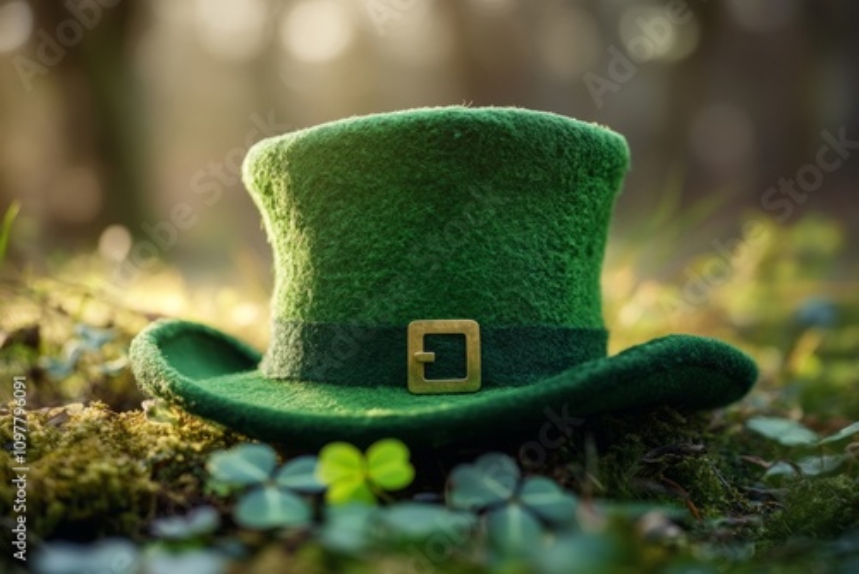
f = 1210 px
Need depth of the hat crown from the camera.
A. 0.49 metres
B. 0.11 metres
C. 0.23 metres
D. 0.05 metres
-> A. 0.49 metres
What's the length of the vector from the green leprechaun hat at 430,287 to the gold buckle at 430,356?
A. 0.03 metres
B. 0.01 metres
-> A. 0.03 metres
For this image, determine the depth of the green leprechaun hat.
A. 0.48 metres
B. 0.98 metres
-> A. 0.48 metres
